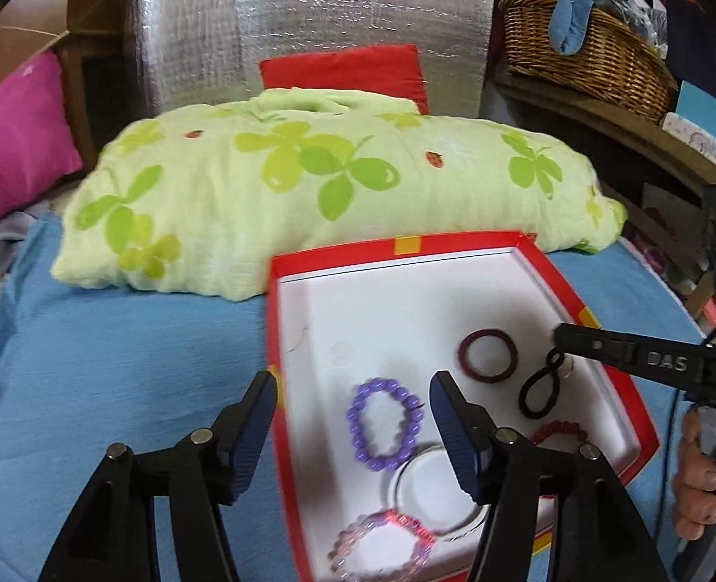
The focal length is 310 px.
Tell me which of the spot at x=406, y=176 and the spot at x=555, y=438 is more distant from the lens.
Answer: The spot at x=406, y=176 is deeper.
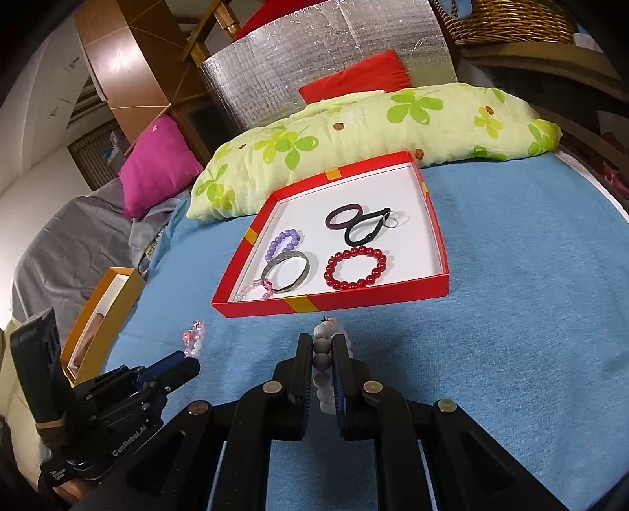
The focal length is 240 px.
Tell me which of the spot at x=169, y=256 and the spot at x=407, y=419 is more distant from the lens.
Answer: The spot at x=169, y=256 is deeper.
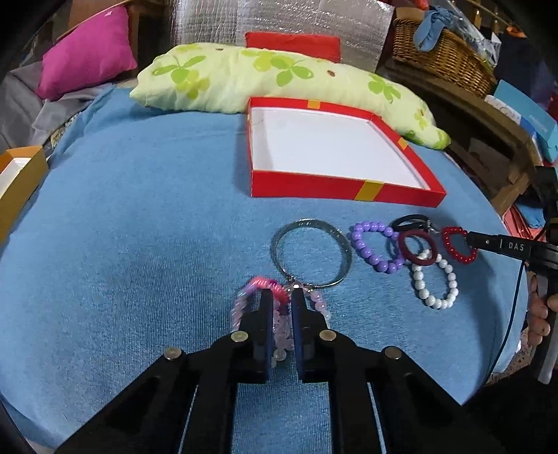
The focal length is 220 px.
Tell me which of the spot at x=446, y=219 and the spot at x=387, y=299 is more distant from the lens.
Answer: The spot at x=446, y=219 is deeper.
